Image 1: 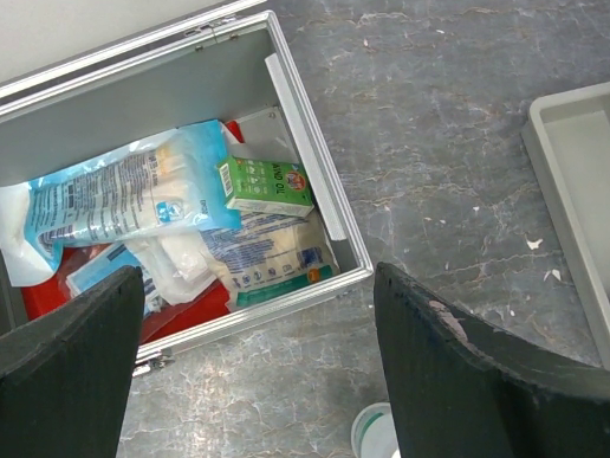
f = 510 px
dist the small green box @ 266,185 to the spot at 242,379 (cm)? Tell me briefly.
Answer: Just about 13.7 centimetres.
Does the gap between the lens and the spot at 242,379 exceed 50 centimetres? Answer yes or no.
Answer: no
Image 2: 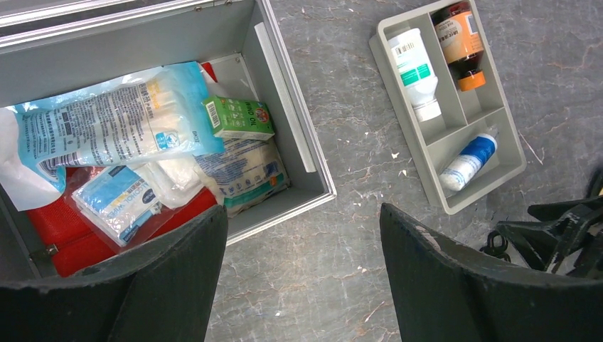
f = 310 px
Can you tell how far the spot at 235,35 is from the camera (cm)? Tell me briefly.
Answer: Depth: 26.8 centimetres.
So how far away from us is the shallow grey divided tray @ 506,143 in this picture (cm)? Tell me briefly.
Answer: Approximately 40.4 centimetres.
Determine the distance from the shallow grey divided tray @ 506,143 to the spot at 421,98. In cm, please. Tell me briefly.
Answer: About 15.5 centimetres apart.
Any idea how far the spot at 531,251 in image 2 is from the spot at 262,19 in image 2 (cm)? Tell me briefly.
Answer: approx 37.1 centimetres
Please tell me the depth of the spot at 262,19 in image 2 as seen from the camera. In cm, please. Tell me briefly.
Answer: Around 21.8 centimetres.
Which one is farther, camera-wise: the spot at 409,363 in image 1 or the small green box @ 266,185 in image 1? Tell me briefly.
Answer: Looks like the small green box @ 266,185 in image 1.
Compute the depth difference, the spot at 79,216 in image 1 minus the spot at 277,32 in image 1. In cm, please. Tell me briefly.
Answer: 4.6 centimetres behind.
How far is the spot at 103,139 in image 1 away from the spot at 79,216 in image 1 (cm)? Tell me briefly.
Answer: Estimated: 5.7 centimetres.
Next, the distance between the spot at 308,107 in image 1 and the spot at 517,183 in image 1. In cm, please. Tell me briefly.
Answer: Roughly 19.2 centimetres.
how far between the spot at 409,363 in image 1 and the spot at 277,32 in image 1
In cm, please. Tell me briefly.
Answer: I'd say 21.8 centimetres.
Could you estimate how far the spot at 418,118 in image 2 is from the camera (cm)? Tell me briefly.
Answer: It's about 35.8 centimetres away.
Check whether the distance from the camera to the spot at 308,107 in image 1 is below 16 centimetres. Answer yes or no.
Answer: no
